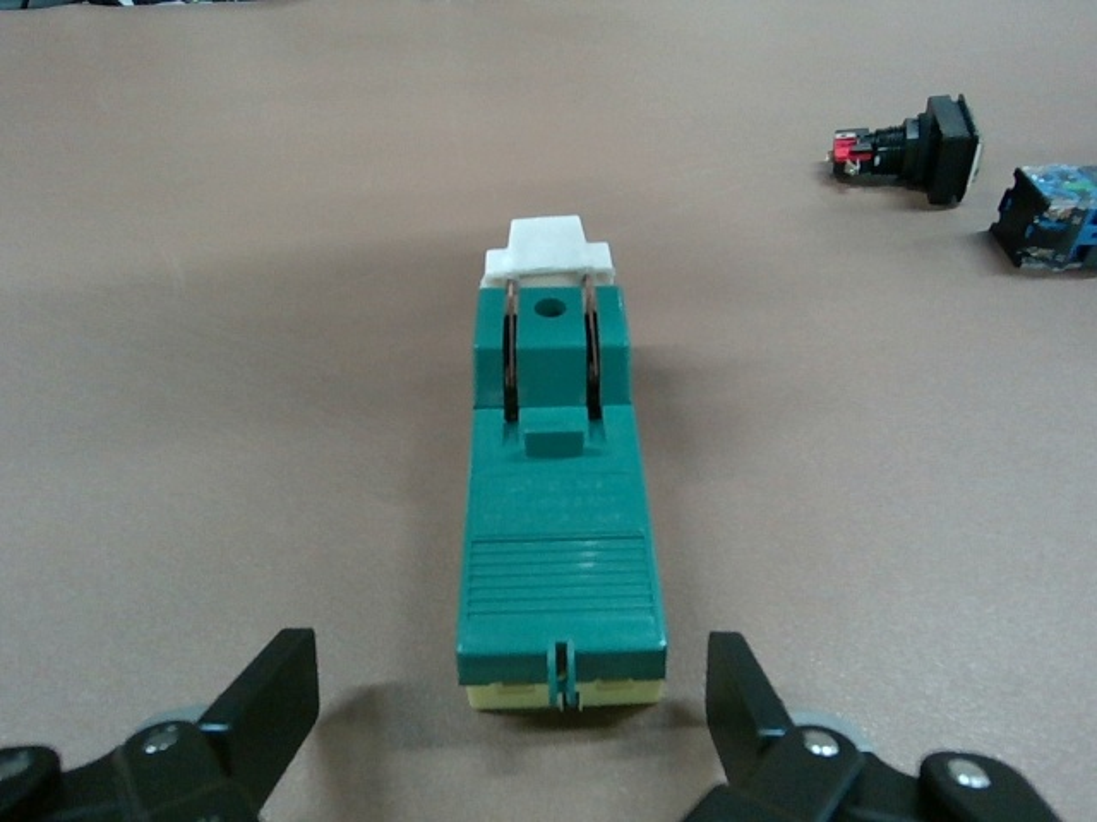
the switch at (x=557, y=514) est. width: 4.2 cm
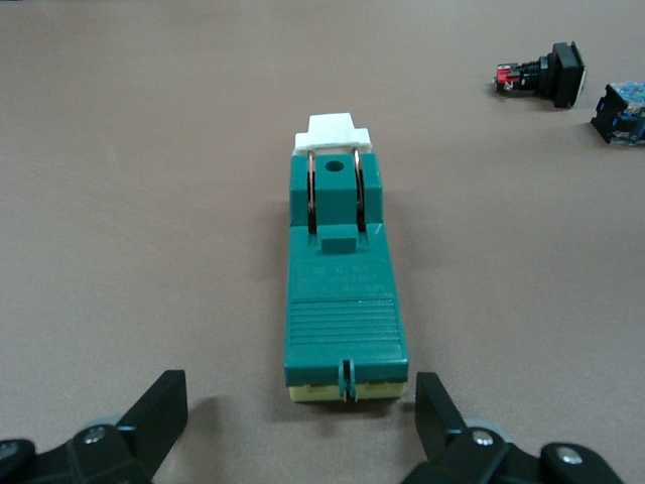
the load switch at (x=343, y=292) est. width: 4.2 cm
